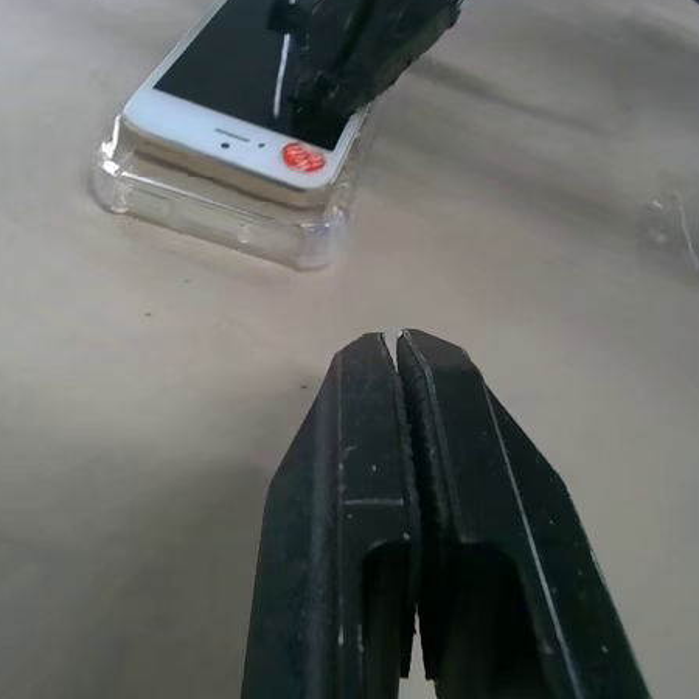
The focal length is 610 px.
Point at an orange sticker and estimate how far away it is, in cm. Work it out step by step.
Location: (302, 157)
Edge pixels: (282, 149), (321, 169)
Size in pixels = sqrt((321 - 282)**2 + (169 - 149)**2) = 44 px
True size ~ 1.1 cm
Depth = focal length * true size / size in pixels = 610 * 1.1 / 44 = 15.2 cm
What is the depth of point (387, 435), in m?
0.067
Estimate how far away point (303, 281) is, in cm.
13.8
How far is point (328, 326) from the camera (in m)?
0.132
